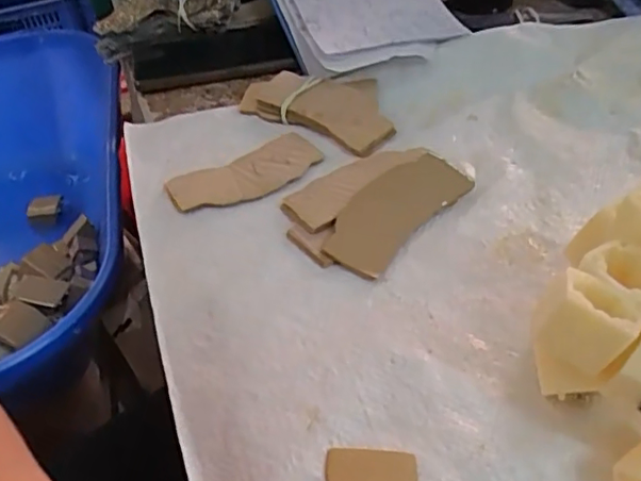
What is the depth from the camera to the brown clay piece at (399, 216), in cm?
39.1
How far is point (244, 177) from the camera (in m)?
0.43
